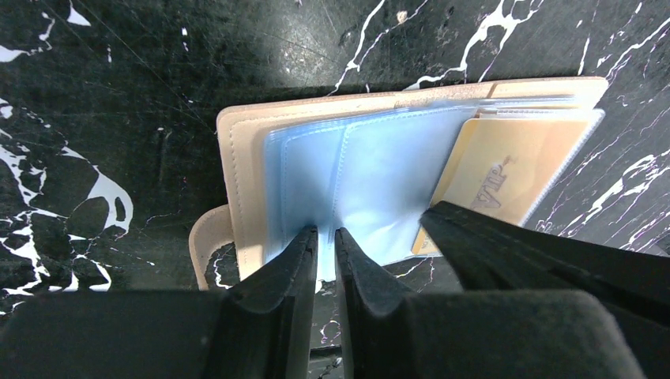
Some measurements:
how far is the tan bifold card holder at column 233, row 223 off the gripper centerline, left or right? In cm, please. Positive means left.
3.4

